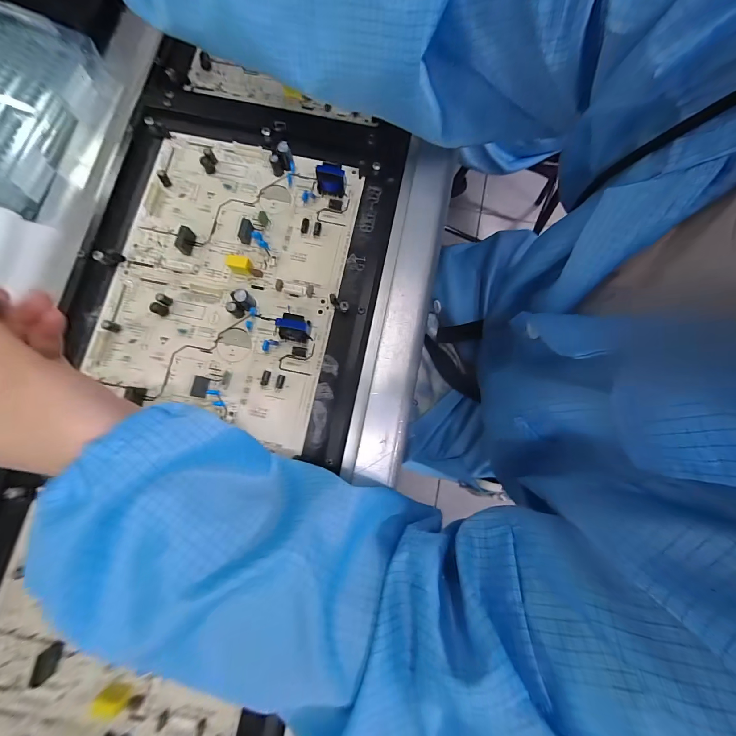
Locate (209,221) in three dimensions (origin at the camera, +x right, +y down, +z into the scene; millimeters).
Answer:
(-149, -138, 292)

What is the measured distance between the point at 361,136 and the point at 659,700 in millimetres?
412

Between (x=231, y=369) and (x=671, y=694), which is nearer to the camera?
(x=671, y=694)

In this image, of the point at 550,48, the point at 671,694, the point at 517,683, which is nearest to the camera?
the point at 671,694

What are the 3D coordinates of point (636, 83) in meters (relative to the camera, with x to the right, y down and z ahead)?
(0.137, -0.145, 0.158)

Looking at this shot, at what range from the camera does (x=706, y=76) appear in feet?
0.46

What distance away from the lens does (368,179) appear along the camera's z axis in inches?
11.82

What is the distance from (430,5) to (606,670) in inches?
13.58

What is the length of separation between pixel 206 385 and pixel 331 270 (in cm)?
14.9

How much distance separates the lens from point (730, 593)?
10.8 cm

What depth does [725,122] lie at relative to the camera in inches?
5.49

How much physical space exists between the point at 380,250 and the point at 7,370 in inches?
10.13

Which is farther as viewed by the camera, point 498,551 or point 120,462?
point 498,551

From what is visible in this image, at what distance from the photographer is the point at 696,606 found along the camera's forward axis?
0.365 feet

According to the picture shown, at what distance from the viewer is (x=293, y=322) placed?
0.26m

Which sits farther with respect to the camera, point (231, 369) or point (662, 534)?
point (231, 369)

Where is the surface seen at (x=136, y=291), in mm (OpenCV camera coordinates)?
(-208, -69, 279)

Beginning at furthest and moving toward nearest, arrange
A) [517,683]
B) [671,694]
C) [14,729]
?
[14,729] > [517,683] > [671,694]

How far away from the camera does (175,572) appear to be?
0.14m

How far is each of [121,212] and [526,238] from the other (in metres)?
0.50

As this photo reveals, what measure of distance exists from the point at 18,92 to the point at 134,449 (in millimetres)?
367

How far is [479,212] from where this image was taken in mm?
1109

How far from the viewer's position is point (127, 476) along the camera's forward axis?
13.4 centimetres
